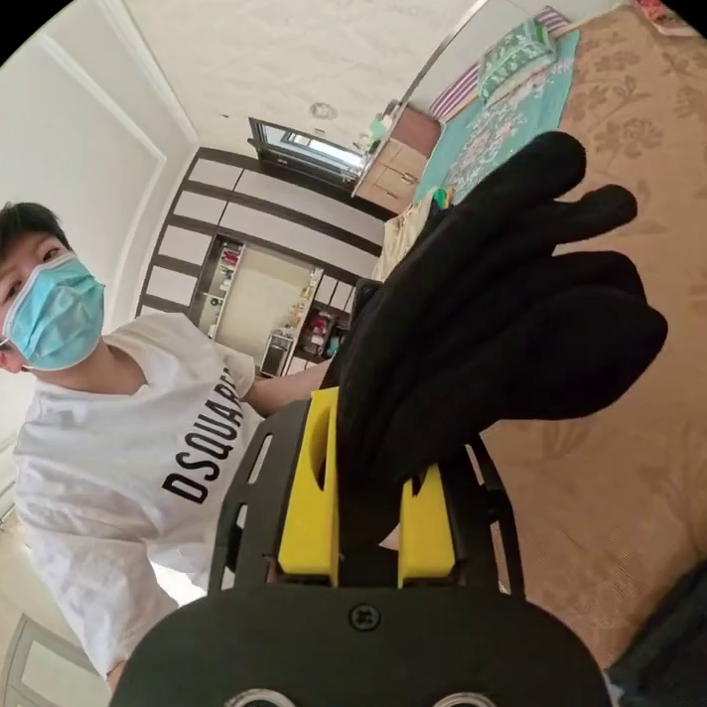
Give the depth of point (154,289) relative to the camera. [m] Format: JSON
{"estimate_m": 2.83}
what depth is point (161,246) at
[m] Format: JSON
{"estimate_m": 2.76}
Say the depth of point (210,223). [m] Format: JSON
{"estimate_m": 2.85}
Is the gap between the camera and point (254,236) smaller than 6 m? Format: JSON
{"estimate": true}
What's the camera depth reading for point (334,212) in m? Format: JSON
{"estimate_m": 3.07}
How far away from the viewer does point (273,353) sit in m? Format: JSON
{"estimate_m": 3.34}
